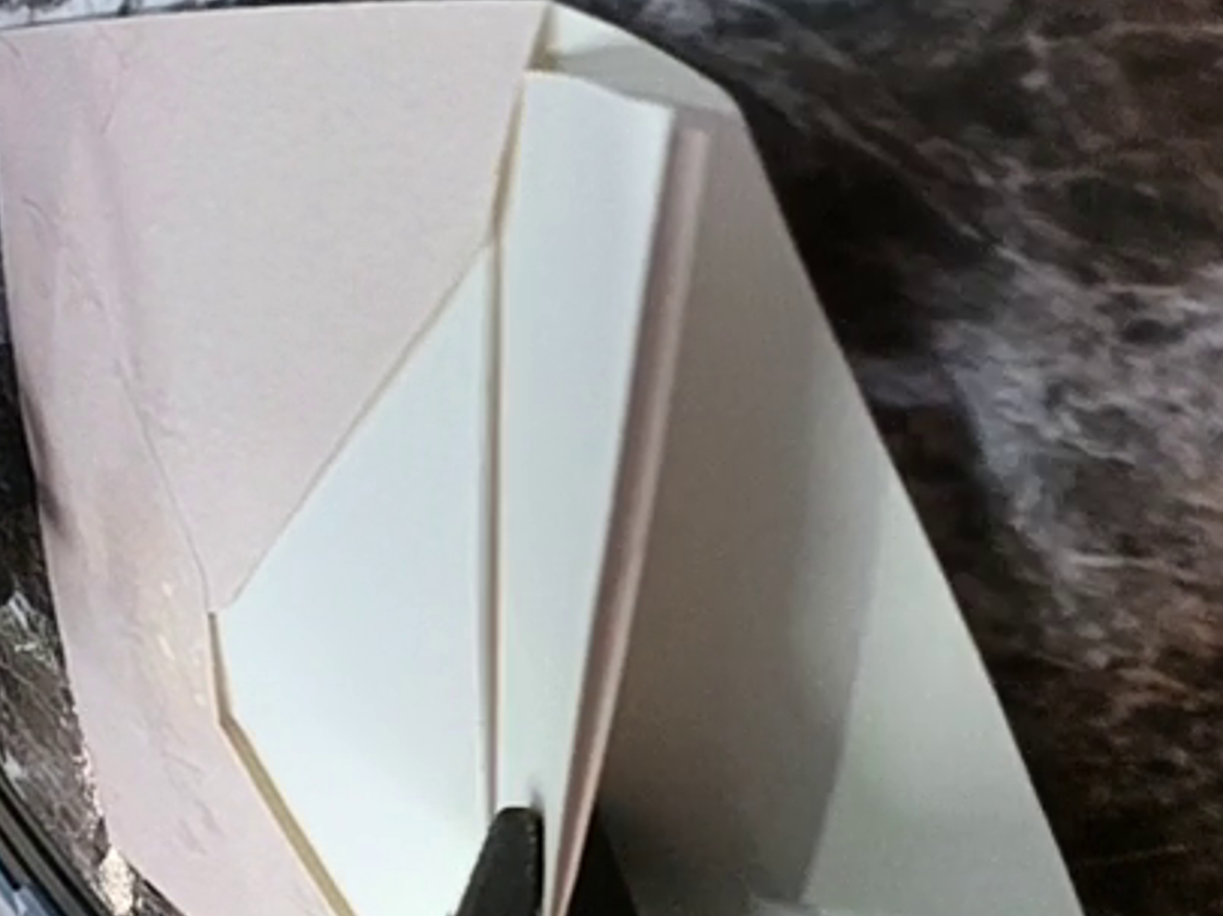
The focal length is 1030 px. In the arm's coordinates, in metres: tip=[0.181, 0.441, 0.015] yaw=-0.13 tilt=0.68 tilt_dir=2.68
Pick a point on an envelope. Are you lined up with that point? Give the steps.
Envelope: at (471, 492)
Going straight down, the gripper lands at: (560, 832)
Gap right in the image ~ -0.009 m
Gap up in the image ~ 0.036 m
Image right, in the arm's axes = (cos(yaw), sin(yaw)) = (cos(-0.13), sin(-0.13)) = (0.992, -0.130)
Image up, in the arm's axes = (-sin(yaw), cos(yaw)) = (0.130, 0.992)
Move = gap right * image right + gap up * image up = -0.009 * (0.992, -0.130) + 0.036 * (0.130, 0.992) = (-0.004, 0.037) m
New position = tip + move = (0.181, 0.441) + (-0.004, 0.037) = (0.177, 0.478) m
Length of the move = sqrt((-0.004)**2 + 0.037**2) = 0.037 m
Lined up (within 0.02 m)? 0.037 >= 0.02, so no
